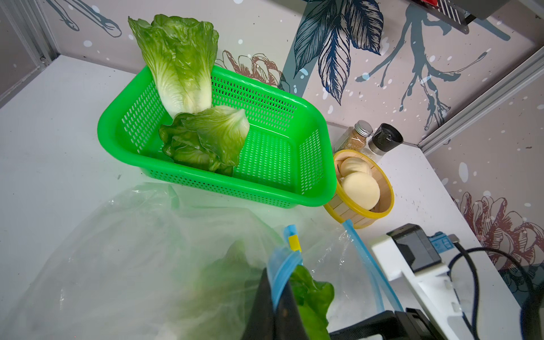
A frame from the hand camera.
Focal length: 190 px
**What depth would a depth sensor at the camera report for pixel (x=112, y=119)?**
It's 0.271 meters away.

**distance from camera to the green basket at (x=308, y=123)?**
Looks like 0.465 meters.

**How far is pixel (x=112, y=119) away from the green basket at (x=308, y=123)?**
Just about 0.373 meters.

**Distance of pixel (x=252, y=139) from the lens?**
I'd say 0.466 meters.

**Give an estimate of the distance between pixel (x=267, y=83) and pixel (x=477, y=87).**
Somewhere around 0.710 meters.

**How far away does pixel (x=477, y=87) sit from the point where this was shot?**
Close to 0.640 meters.

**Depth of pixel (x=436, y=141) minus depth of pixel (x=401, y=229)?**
Around 0.583 meters deeper.

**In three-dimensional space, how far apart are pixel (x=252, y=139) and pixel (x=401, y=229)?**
About 0.357 meters apart.

